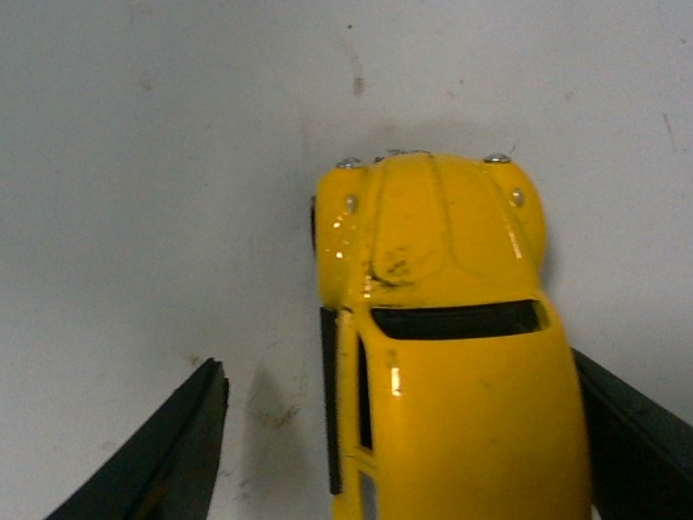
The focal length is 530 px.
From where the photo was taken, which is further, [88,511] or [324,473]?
[324,473]

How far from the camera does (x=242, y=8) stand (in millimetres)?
135

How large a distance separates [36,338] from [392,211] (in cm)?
8.4

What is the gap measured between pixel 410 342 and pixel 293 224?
5.2 centimetres

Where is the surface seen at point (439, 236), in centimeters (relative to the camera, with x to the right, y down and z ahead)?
(1.7, -0.4, 9.8)

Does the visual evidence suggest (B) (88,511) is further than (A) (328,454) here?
No

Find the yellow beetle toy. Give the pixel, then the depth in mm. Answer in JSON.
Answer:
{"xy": [454, 361], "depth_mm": 84}

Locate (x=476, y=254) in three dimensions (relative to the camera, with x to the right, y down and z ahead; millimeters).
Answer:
(24, -1, 97)

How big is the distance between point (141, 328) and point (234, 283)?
0.076 feet

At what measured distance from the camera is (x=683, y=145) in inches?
5.60

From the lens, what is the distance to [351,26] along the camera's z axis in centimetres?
13.8

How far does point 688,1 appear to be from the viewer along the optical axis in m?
0.152

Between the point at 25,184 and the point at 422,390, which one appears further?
the point at 25,184

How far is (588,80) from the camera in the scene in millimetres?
143

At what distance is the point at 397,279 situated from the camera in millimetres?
95

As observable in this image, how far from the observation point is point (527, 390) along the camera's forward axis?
0.083 m

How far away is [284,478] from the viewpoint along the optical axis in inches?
4.52

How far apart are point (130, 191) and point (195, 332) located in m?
0.037
